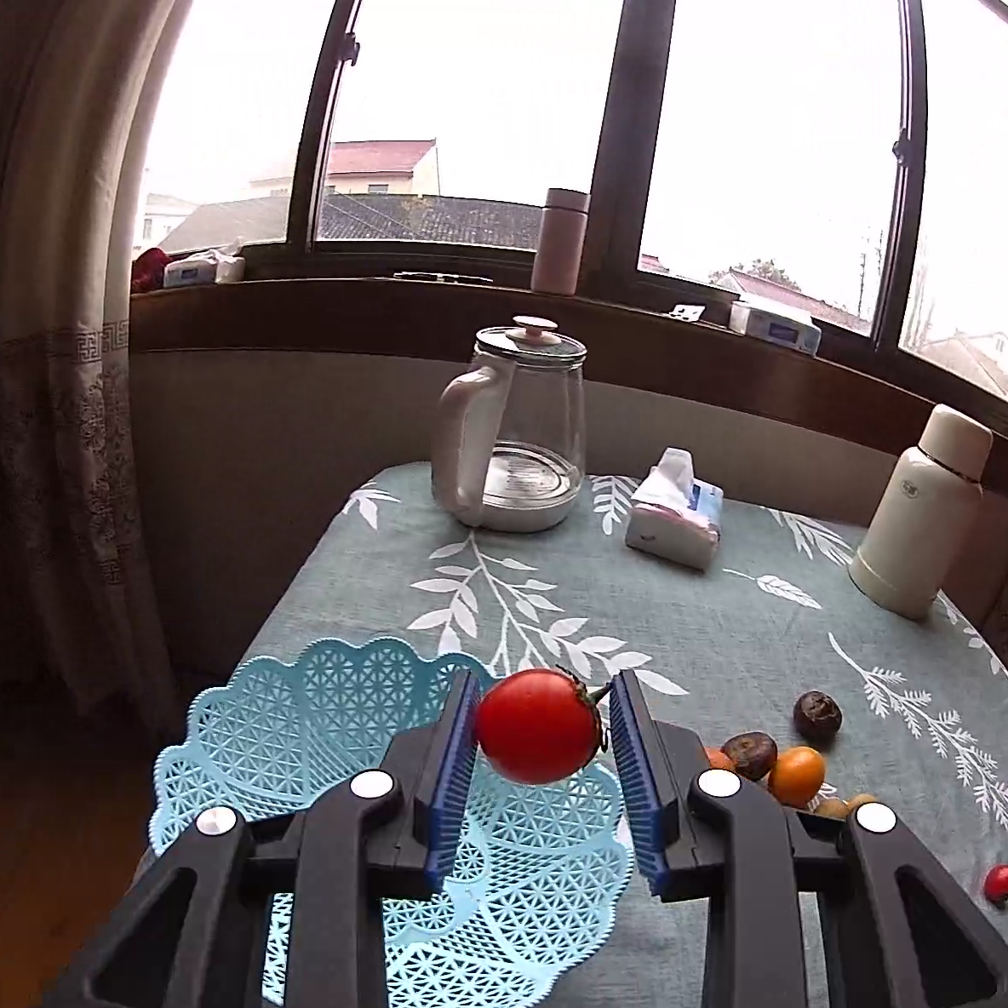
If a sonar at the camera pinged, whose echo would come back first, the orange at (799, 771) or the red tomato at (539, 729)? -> the red tomato
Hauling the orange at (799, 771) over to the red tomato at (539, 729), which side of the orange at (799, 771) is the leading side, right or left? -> left
